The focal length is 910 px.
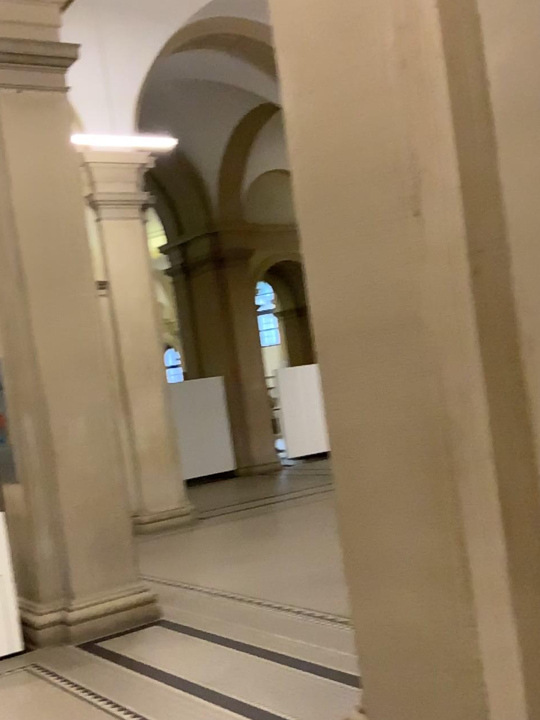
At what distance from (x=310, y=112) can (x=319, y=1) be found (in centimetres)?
37

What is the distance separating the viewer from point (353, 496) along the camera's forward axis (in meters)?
3.40

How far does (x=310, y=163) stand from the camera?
11.1 ft

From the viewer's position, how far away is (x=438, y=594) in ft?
10.2

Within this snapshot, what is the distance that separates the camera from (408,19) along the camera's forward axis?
3063 mm

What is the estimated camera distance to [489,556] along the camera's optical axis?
2981 millimetres

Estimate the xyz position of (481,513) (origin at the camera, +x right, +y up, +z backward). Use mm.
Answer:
(698, -508, -2994)

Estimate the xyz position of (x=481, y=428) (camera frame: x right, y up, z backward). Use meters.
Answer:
(0.70, -0.23, -3.00)

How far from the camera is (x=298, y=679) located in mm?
4713

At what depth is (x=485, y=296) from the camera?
119 inches

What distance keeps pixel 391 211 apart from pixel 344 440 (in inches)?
34.2

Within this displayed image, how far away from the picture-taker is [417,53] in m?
3.05

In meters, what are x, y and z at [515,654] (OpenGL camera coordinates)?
(0.81, -0.97, -2.96)

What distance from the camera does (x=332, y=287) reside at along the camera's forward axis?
3359 mm
